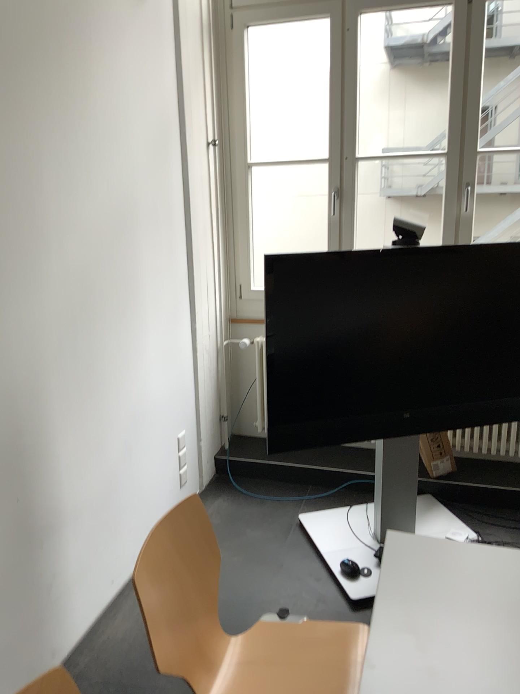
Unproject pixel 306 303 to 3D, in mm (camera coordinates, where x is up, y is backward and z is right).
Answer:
(143, -2314, 189)

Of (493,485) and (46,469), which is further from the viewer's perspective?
(493,485)

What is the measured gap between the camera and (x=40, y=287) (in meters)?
1.86

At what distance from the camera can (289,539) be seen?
2.77 meters

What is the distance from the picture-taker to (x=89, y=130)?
2.08 m

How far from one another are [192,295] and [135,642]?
64.6 inches

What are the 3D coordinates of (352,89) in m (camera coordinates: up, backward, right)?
(1.33, -3.07, 0.50)

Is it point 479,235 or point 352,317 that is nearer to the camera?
point 352,317

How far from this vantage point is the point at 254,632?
1.62 m

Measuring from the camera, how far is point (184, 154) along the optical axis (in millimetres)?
2885

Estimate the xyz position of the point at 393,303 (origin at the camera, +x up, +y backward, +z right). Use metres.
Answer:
(0.15, -2.44, 0.57)

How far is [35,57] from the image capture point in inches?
70.2

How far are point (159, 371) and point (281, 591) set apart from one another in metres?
1.11

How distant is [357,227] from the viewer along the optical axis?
323 centimetres

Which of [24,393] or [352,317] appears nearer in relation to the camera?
[24,393]

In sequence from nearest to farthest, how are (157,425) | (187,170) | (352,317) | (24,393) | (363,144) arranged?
(24,393)
(352,317)
(157,425)
(187,170)
(363,144)

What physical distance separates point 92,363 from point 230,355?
1.50 metres

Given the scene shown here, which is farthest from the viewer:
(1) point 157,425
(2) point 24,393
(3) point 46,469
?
(1) point 157,425

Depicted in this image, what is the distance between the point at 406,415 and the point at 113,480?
4.26ft

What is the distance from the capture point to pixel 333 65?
120 inches

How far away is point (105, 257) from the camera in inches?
88.3

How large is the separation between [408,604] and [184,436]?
6.12 ft

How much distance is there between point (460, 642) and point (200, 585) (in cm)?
67
